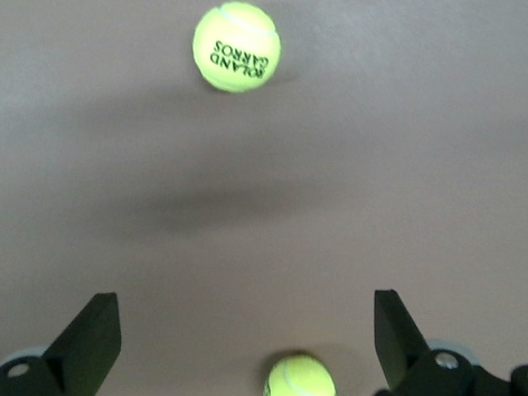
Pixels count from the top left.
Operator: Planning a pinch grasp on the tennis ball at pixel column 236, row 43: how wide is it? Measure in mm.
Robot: 66
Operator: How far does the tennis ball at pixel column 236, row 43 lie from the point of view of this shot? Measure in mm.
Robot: 323
